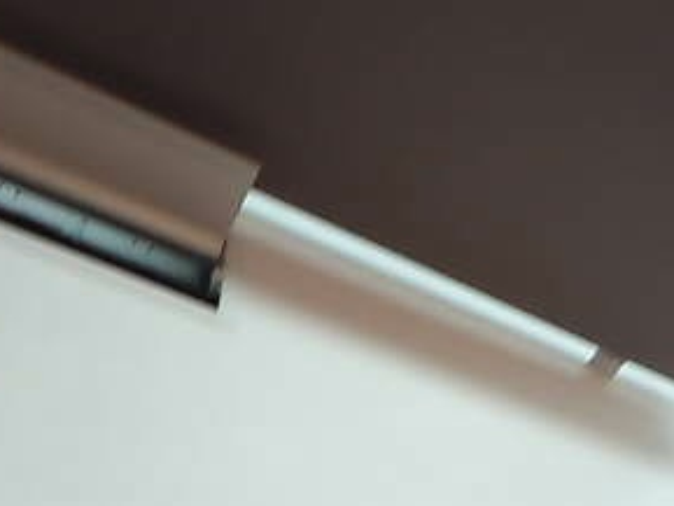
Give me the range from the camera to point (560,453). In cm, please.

68.1 cm

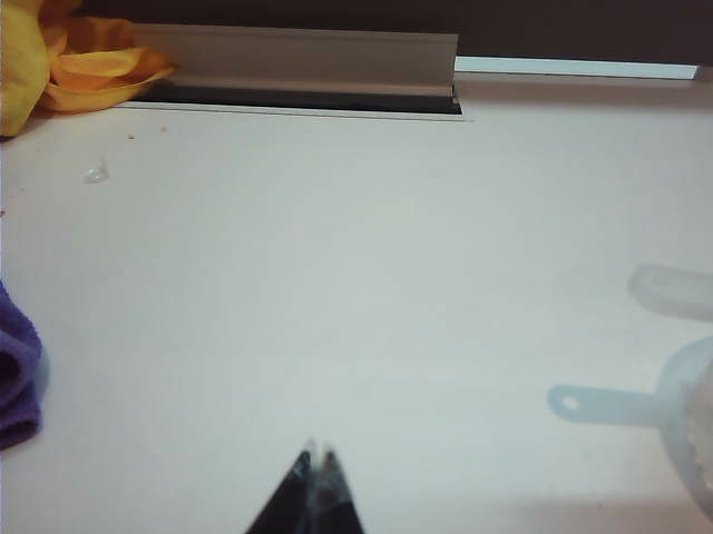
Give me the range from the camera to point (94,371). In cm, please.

25.5 cm

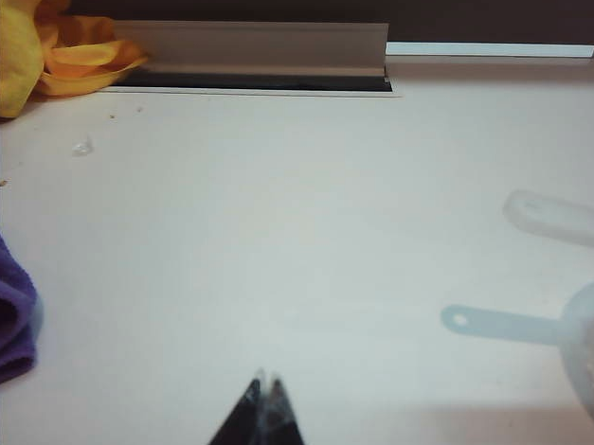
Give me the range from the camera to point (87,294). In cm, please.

27.3 cm

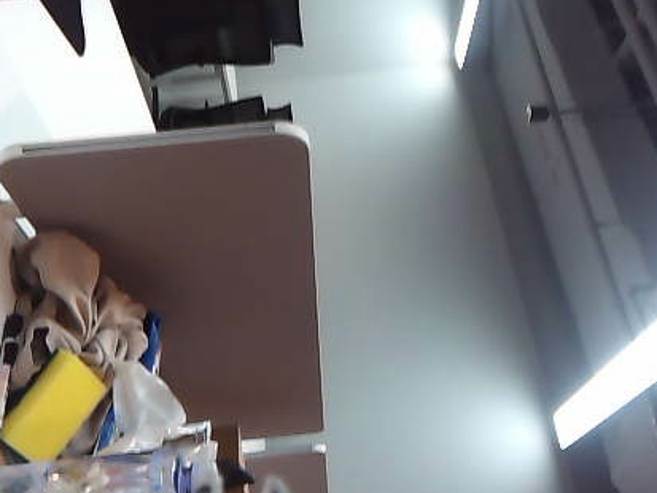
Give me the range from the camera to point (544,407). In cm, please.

495.6 cm

